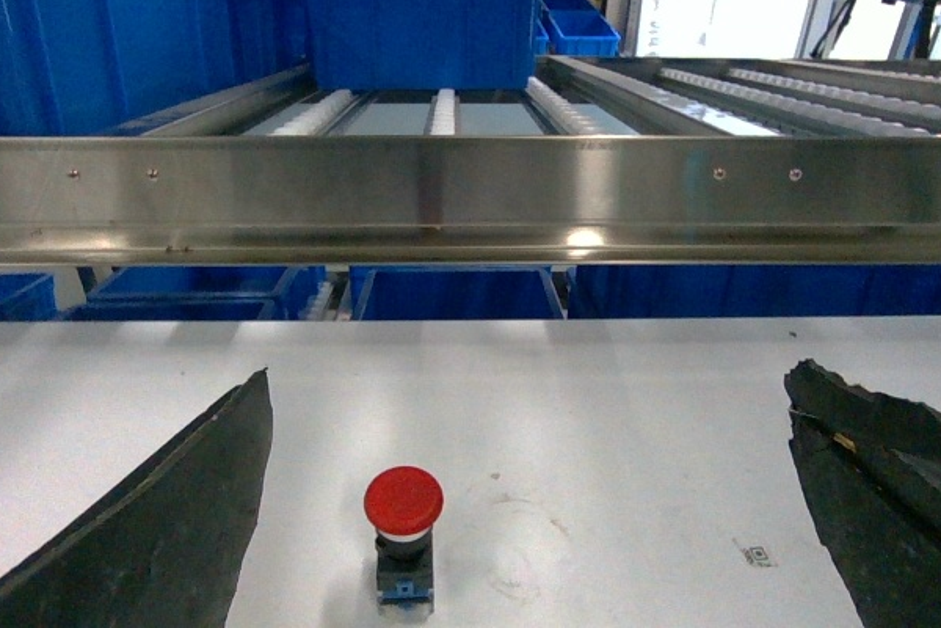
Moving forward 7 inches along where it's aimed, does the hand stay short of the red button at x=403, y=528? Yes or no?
no
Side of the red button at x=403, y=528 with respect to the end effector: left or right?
For alignment with the red button at x=403, y=528, the direction of travel is left.
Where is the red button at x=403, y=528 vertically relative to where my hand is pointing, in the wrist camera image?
The gripper-frame vertical offset from the gripper line to the red button at x=403, y=528 comes out to 7.2 inches down.
